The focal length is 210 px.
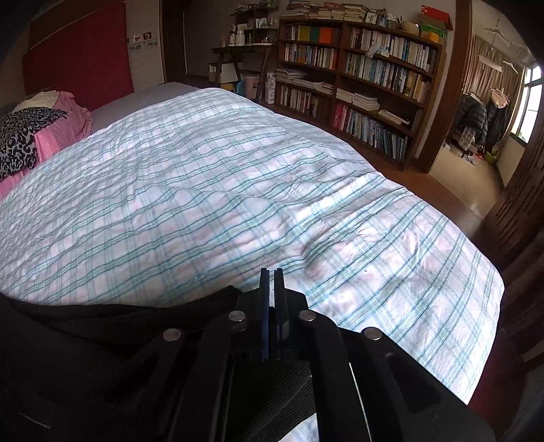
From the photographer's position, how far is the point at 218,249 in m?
0.193

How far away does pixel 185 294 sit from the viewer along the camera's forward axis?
16.1cm

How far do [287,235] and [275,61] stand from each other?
7.953 feet

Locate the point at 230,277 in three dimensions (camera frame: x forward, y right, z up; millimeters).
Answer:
(171, -33, -46)

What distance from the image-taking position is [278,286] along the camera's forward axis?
102mm

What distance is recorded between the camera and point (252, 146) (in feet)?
1.060

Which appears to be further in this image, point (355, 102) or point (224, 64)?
point (224, 64)

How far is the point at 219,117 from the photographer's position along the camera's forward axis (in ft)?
1.353

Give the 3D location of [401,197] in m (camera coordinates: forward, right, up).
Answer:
(0.219, 0.159, 0.032)

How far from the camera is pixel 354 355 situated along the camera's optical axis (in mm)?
62

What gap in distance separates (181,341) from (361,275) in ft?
0.475

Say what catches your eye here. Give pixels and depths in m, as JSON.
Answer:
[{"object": "wooden floor", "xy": [442, 190], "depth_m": 1.307}, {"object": "bed cover", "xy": [238, 187], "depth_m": 0.253}]

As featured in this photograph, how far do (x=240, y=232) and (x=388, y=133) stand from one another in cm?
172.5

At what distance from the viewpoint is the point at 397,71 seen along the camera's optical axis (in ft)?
3.432

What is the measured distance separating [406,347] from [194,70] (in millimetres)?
5401

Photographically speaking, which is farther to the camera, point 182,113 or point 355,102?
point 355,102

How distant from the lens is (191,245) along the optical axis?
197 mm

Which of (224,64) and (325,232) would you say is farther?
(224,64)
